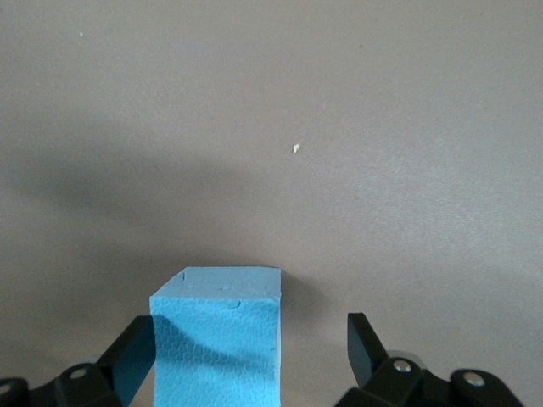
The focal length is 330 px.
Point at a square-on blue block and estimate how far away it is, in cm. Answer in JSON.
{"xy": [215, 314], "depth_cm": 14.5}
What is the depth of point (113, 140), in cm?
20.1
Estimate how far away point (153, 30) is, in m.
0.20
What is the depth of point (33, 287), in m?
0.20
